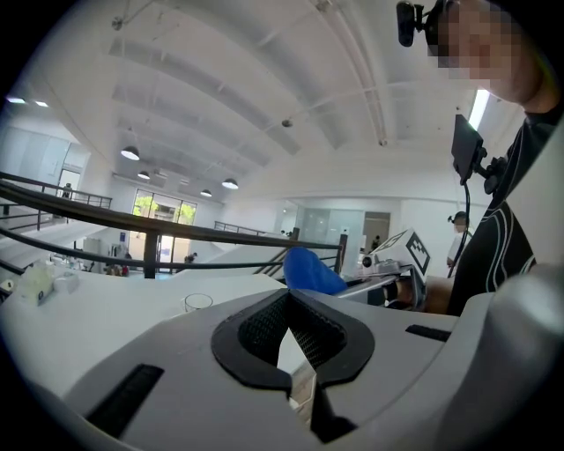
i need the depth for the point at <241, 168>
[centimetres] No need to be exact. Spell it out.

Five hundred eight centimetres.

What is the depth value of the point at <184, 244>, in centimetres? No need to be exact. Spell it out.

Four hundred seventy-six centimetres.

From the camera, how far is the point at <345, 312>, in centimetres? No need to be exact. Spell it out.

Seven centimetres.

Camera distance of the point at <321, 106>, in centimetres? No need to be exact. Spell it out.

Two hundred nine centimetres.

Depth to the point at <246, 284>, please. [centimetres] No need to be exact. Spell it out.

Seventy-two centimetres.

